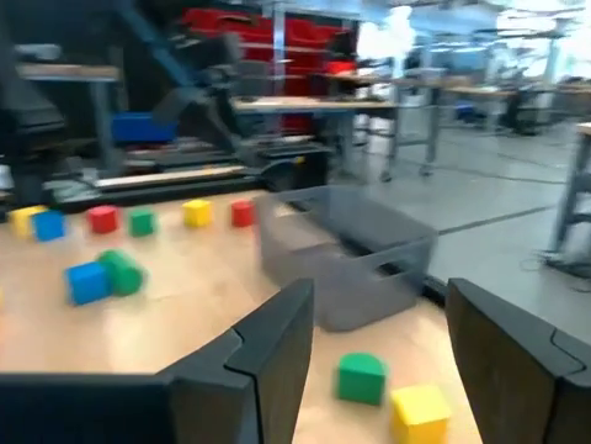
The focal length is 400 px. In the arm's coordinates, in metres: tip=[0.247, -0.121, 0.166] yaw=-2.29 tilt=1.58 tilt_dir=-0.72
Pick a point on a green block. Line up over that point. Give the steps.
Green block: pixel (360, 382)
Going straight down, the gripper lands: below the image
Offset right in the image ≈ 0.004 m
Offset up in the image ≈ 0.142 m
Image right, in the arm's axes = (cos(yaw), sin(yaw)) = (cos(-2.29), sin(-2.29)) = (-0.659, -0.752)
Image up, in the arm's axes = (-sin(yaw), cos(yaw)) = (0.752, -0.659)
Move = offset right × image right + offset up × image up = 0.004 × (-0.659, -0.752) + 0.142 × (0.752, -0.659) = (0.104, -0.097) m
Target = tip + move = (0.247, -0.121) + (0.104, -0.097) = (0.351, -0.218) m
Length of the move = √(0.104² + (-0.097)²) = 0.142 m
Lined up before the move (within 0.02 m)? 0.142 ≥ 0.02, so no
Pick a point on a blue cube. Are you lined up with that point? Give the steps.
Blue cube: pixel (86, 276)
Going straight down, the gripper lands: below the image
Offset right in the image ≈ -0.265 m
Offset up in the image ≈ 0.257 m
Image right, in the arm's axes = (cos(yaw), sin(yaw)) = (cos(-2.29), sin(-2.29)) = (-0.659, -0.752)
Image up, in the arm's axes = (-sin(yaw), cos(yaw)) = (0.752, -0.659)
Move = offset right × image right + offset up × image up = -0.265 × (-0.659, -0.752) + 0.257 × (0.752, -0.659) = (0.368, 0.030) m
Target = tip + move = (0.247, -0.121) + (0.368, 0.030) = (0.615, -0.091) m
Length of the move = √(0.368² + 0.030²) = 0.369 m
Lined up (within 0.02 m)? 0.369 ≥ 0.02, so no
